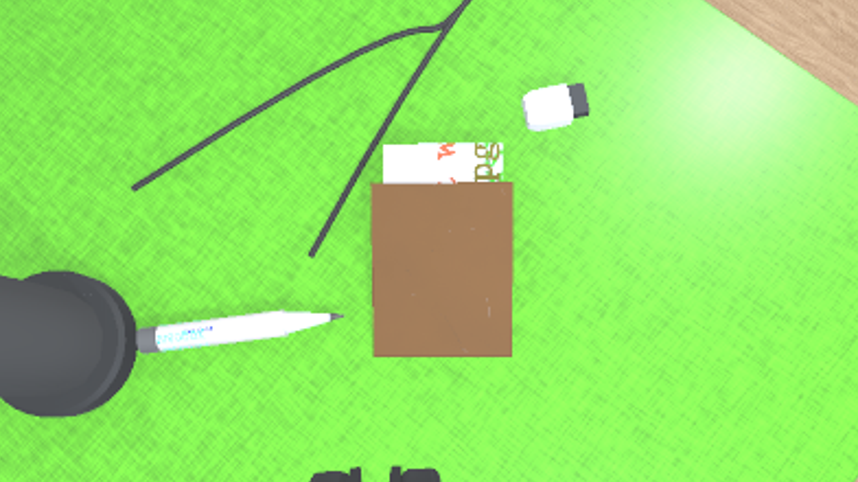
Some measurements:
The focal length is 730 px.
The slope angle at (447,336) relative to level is 14°.
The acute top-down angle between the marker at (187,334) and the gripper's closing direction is 5°.
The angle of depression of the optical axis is 77°.
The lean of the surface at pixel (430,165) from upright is 90°.
